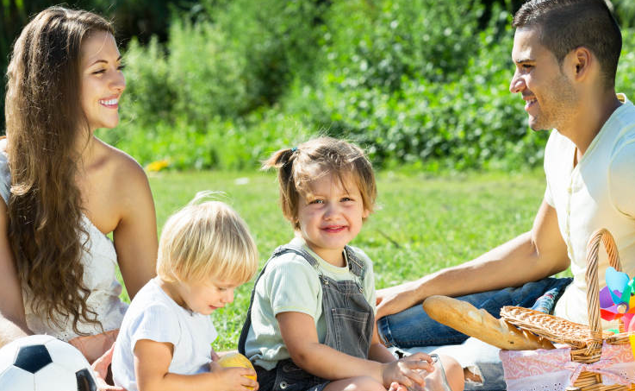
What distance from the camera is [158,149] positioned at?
45.7ft

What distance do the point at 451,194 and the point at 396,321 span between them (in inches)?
237

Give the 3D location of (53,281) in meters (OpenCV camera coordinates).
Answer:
(-0.97, 0.32, 3.26)

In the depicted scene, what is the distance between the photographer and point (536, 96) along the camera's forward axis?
3.18 m

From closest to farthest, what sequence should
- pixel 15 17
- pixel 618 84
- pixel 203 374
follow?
pixel 203 374, pixel 618 84, pixel 15 17

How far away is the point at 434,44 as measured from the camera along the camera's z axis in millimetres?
13069

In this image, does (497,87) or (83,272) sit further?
(497,87)

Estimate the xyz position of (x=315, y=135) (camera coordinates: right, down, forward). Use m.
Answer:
(-0.01, -0.25, 3.65)

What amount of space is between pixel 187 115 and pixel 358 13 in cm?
332

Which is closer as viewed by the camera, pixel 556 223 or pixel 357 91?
pixel 556 223

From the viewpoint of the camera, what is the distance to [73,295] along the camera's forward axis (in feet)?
10.8

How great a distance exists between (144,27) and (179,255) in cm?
1397

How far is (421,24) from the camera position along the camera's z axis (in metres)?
13.1

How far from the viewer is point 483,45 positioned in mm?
12981

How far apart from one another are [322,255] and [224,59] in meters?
11.6

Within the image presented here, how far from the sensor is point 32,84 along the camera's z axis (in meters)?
3.28

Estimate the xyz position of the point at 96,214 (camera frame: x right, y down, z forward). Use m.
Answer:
(-0.86, 0.07, 3.47)

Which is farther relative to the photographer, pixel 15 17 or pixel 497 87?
pixel 15 17

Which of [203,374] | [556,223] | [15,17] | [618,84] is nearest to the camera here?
[203,374]

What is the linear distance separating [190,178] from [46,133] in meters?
9.14

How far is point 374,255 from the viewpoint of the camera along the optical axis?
6.56 metres

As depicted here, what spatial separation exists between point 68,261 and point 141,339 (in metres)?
0.55

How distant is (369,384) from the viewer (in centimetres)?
307
